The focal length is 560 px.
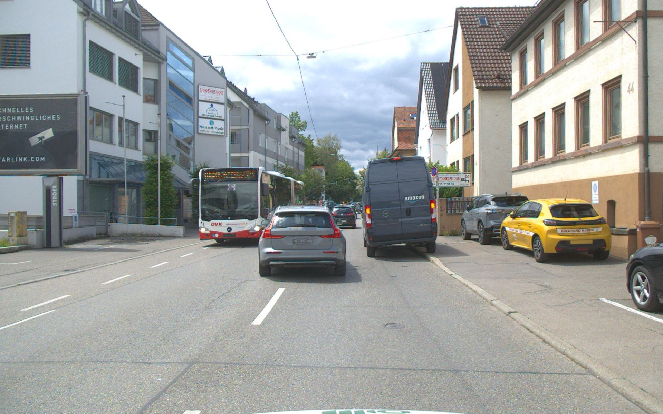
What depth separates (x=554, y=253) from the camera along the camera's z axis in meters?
13.7

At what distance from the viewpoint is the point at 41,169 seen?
20.4 metres

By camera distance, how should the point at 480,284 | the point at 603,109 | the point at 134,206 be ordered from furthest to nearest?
the point at 134,206, the point at 603,109, the point at 480,284

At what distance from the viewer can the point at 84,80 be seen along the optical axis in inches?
1084

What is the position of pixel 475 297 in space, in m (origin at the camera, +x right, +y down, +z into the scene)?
(2.31, 1.50, 9.30)

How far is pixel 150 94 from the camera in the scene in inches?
1516

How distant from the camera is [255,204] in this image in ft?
71.4

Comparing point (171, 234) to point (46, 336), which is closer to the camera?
point (46, 336)

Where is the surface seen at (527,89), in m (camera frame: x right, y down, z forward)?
(7.36, -4.21, 21.53)

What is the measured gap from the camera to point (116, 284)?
11.4m

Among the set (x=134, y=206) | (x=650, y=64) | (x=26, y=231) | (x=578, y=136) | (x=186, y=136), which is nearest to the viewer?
(x=650, y=64)

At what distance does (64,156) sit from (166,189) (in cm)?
805

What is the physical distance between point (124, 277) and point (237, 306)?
5.26 metres

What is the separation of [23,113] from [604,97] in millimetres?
19546

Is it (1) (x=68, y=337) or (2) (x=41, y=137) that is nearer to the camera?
(1) (x=68, y=337)

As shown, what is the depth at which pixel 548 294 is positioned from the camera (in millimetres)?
9375

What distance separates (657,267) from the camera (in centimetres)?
748

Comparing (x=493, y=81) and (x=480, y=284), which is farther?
(x=493, y=81)

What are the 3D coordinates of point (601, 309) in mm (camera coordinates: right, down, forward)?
(3807, 1451, 8030)

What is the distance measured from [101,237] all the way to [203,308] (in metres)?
19.4

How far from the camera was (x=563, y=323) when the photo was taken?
7077 millimetres

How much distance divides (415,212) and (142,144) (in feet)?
76.5

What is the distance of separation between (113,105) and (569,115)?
77.1 feet
